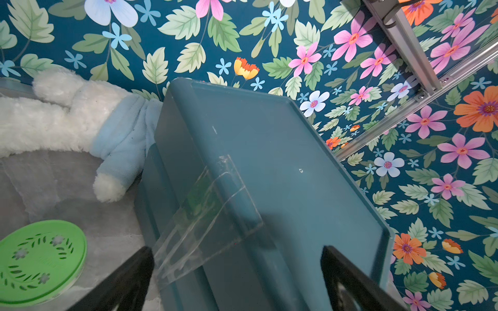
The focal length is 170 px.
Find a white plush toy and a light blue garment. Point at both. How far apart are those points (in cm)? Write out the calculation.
White plush toy: pixel (97, 119), depth ≈ 23.8 cm
Light blue garment: pixel (123, 140), depth ≈ 24.2 cm
Difference in the image plane ≈ 4.3 cm
Depth difference = 24.2 − 23.8 = 0.4 cm
Distance = √(difference in the image plane² + depth difference²) = √(4.3² + 0.4²) = 4.3 cm
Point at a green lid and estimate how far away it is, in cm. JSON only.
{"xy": [44, 251], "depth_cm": 16.8}
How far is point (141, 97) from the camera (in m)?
0.29
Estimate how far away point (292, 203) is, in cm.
14.3
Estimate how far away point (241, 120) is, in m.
0.16
